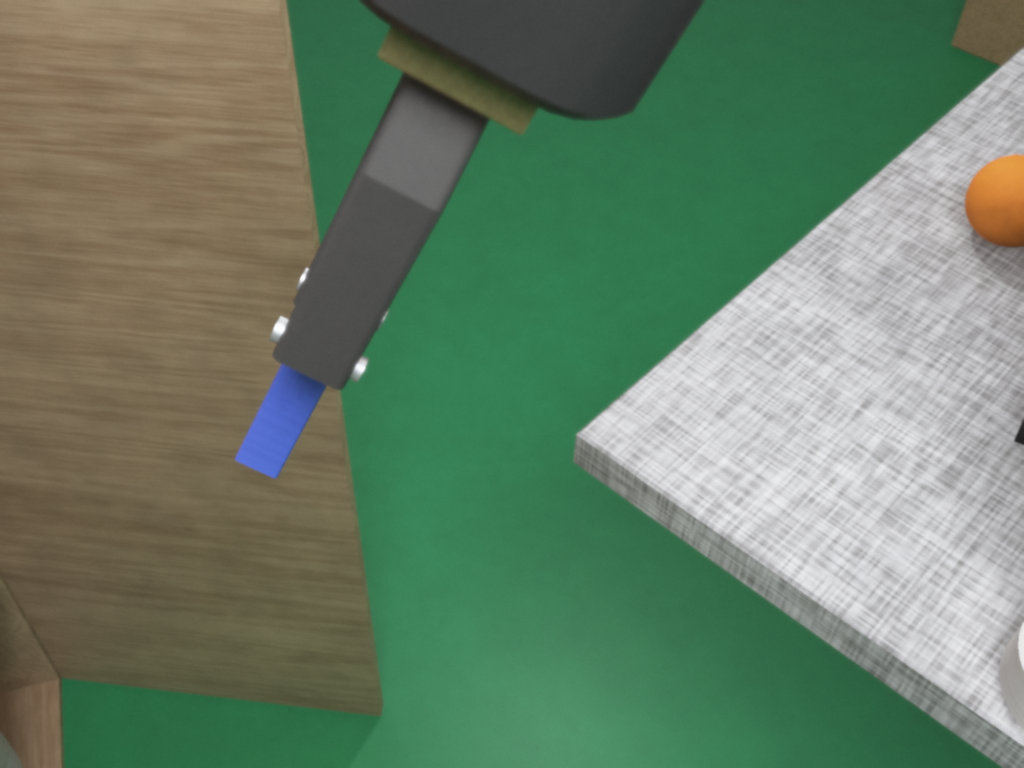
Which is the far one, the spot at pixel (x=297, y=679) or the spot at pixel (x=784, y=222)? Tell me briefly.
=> The spot at pixel (x=784, y=222) is more distant.
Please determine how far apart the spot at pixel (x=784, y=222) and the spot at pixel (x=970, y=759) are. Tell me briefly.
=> Roughly 0.93 m.
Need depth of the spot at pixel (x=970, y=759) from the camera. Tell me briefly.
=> 1.25 m.
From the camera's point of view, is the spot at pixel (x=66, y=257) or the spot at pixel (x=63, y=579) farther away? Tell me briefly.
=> The spot at pixel (x=63, y=579) is further away.
